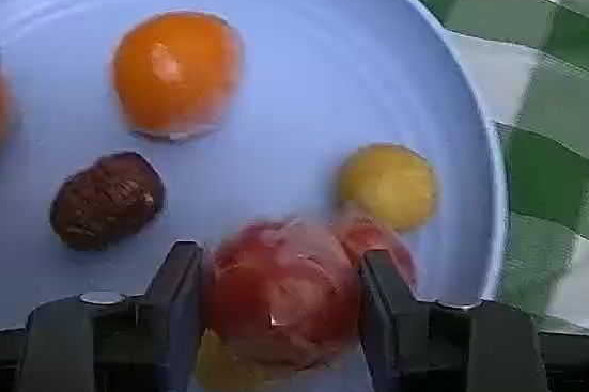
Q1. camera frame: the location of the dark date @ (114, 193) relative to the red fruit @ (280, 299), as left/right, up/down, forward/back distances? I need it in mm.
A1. left: 44, up: 6, forward: 77

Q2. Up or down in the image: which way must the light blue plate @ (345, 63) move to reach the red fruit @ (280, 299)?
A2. down

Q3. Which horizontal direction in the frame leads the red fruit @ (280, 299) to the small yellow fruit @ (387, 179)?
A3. right

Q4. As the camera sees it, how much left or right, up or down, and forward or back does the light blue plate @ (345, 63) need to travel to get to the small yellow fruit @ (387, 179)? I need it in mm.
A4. right: 8, down: 30, back: 37

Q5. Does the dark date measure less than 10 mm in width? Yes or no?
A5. No

